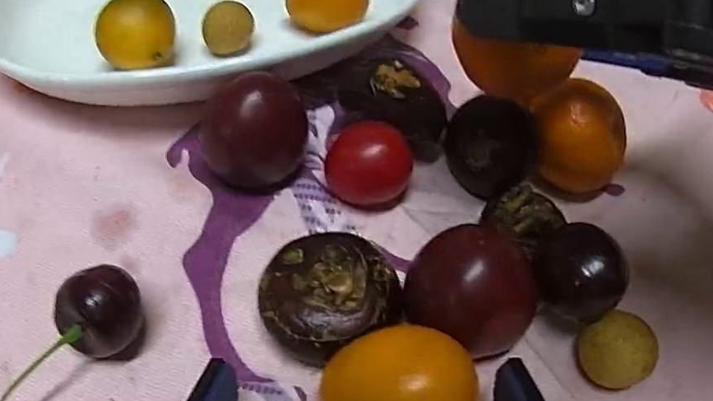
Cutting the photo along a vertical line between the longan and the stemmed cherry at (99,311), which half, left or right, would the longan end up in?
Right
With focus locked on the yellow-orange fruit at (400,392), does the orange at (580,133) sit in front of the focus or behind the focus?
Behind the focus
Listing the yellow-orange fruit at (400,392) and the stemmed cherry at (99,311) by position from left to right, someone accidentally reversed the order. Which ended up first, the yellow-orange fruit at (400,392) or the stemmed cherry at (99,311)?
The yellow-orange fruit
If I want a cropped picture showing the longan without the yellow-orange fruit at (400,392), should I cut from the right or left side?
Left
